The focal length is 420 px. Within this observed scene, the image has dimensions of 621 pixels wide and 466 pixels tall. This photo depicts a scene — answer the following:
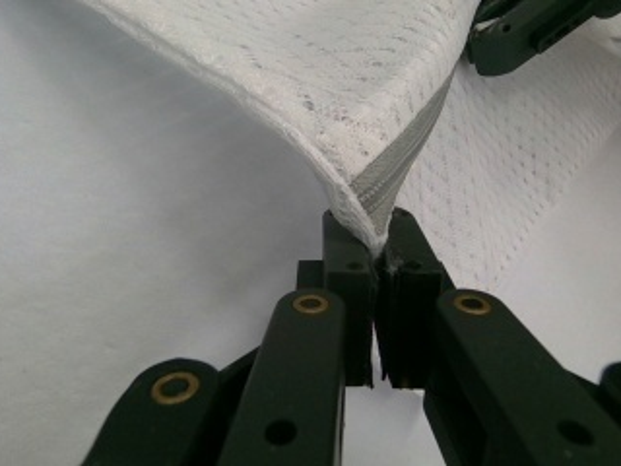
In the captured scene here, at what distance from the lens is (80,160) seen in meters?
0.106

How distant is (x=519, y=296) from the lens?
0.524 feet

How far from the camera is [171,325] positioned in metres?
0.106

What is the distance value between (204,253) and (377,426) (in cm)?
7.1

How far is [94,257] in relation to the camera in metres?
0.103

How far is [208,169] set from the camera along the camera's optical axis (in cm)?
12.0

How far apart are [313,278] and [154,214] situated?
50 mm

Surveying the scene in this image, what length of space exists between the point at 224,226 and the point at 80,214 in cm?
3.5

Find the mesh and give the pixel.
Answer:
(319,66)

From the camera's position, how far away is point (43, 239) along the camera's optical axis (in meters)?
0.099

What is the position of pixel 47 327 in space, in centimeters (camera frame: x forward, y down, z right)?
(9.5, 2.1, -5.9)

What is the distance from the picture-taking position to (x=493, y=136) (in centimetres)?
17.7

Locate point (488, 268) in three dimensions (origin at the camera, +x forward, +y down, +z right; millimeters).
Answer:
(155, 13, 66)

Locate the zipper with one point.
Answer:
(402, 156)

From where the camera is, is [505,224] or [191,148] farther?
[505,224]

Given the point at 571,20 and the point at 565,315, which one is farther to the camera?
the point at 565,315

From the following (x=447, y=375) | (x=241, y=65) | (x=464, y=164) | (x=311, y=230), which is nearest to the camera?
(x=447, y=375)

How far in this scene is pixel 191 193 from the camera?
0.381 feet

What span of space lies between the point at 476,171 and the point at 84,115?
138 millimetres
